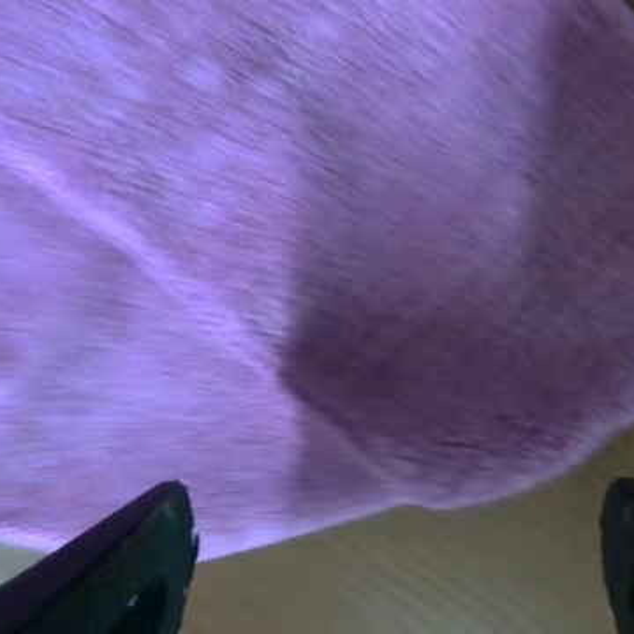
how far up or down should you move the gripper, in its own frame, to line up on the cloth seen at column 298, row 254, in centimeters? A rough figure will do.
Up by 3 cm
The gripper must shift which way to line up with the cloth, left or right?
Left
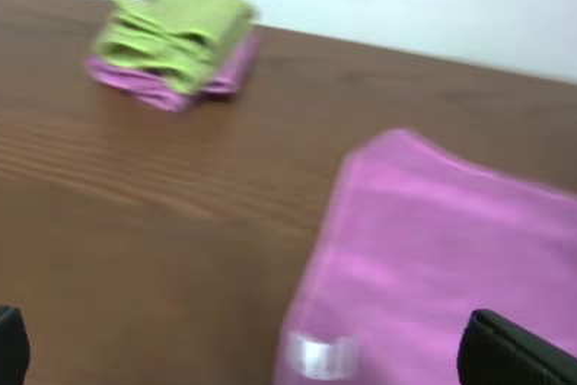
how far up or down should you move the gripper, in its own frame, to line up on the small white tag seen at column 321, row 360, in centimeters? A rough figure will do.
Down by 14 cm
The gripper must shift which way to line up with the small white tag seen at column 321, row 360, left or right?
Right
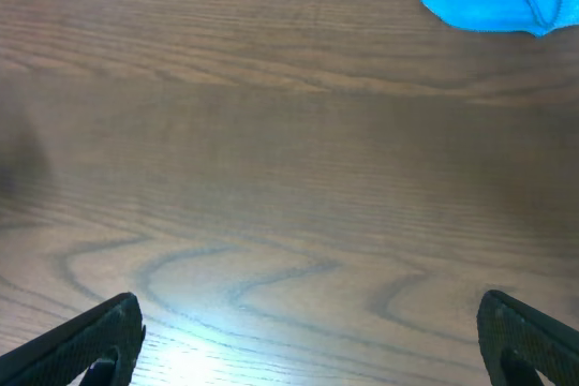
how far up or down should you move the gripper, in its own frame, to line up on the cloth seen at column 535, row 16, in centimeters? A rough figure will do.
Up by 9 cm
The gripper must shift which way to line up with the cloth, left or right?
Right
